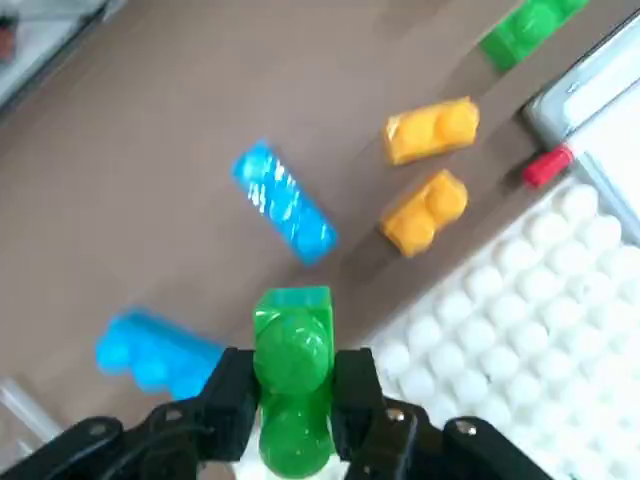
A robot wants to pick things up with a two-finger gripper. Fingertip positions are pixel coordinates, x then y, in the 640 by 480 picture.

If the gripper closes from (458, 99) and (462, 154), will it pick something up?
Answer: Yes

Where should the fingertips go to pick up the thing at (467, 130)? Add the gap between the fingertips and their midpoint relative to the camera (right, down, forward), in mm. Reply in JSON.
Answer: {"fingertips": [[417, 100], [431, 168]], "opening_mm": 53, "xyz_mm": [79, -85, 300]}

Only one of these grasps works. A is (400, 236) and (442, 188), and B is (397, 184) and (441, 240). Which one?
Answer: B

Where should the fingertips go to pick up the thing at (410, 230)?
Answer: [[398, 189], [442, 234]]

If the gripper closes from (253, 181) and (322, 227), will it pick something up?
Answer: No

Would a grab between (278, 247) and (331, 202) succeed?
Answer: Yes

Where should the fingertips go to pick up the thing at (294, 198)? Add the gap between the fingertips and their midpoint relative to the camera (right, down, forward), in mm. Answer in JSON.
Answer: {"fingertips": [[261, 225], [314, 181]], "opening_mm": 54, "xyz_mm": [-28, -32, 307]}

